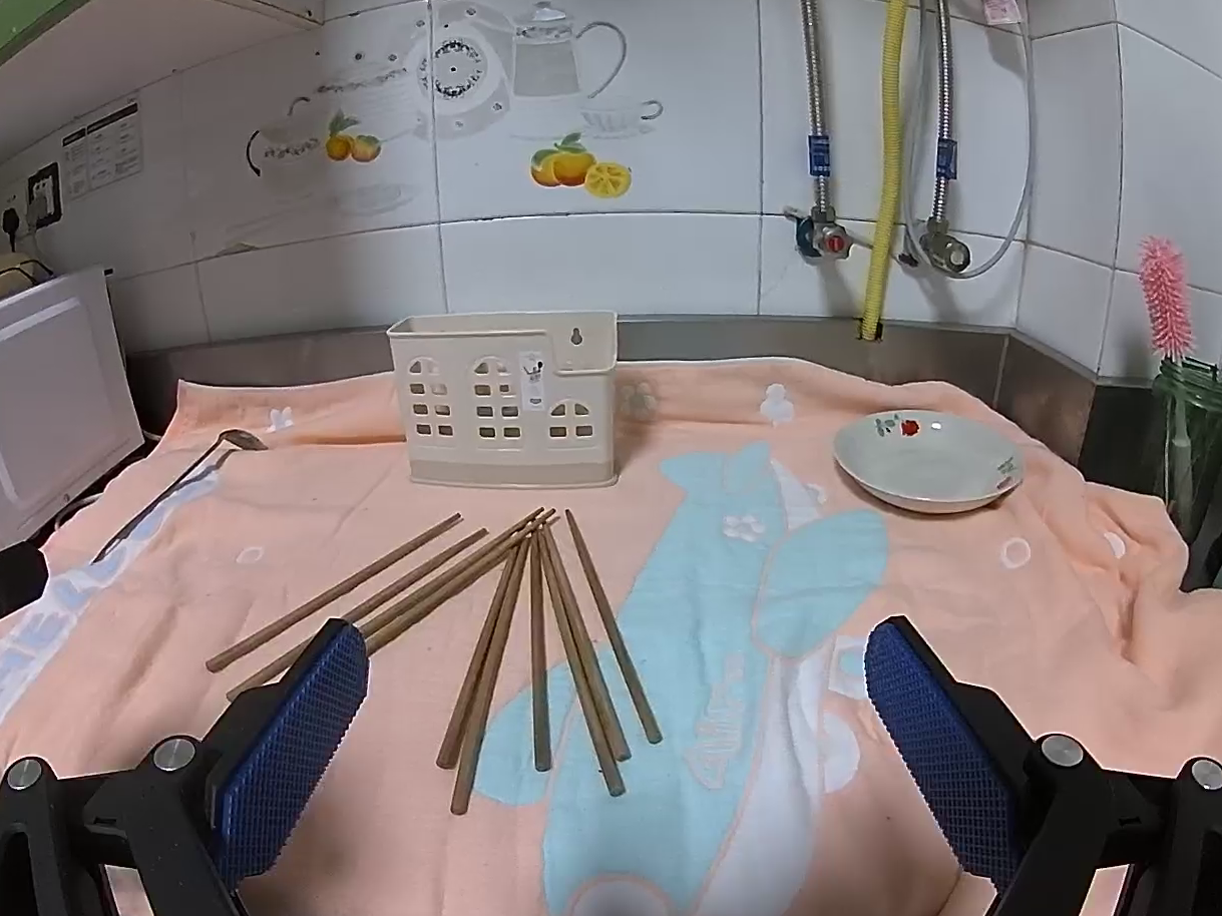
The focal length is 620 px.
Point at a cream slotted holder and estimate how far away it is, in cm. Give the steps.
Pixel: (504, 400)
Edges: (399, 402), (614, 399)
Apparent span = √((614 - 399)² + (402 - 399)²) = 215 px
Physical span ≈ 19.2 cm
Distance = focal length · physical span / apparent span = 620 · 19.2 / 215 = 55.4 cm
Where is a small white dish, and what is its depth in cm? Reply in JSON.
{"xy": [939, 463], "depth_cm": 53.9}
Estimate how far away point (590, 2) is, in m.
0.495
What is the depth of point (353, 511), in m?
0.511
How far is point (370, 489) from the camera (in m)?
0.546
